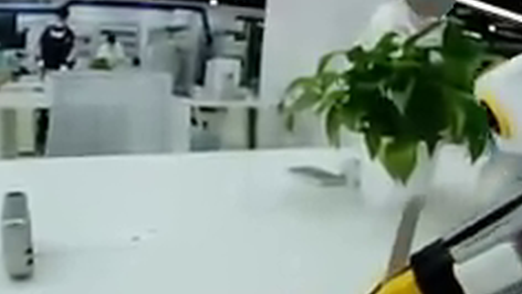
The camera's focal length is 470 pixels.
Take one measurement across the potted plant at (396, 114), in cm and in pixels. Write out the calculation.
Real size ~ 24.7 cm
Edges: (374, 45), (419, 182)
Size in pixels = sqrt((419 - 374)**2 + (182 - 45)**2) = 144 px
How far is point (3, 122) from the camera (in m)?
2.14
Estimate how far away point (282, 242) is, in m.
0.62
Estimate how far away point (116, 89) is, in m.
1.60
